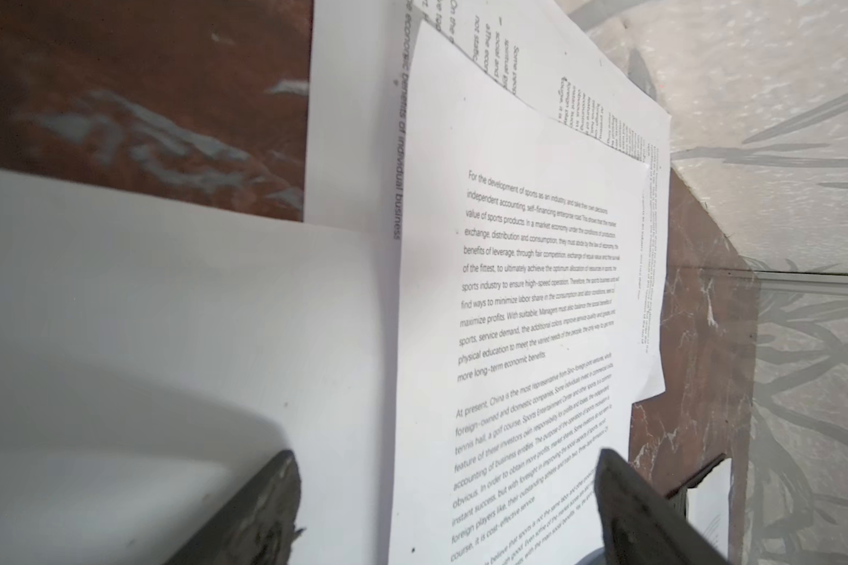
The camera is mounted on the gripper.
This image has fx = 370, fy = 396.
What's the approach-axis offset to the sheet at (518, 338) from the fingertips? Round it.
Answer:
7 cm
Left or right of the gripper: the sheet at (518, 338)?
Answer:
right
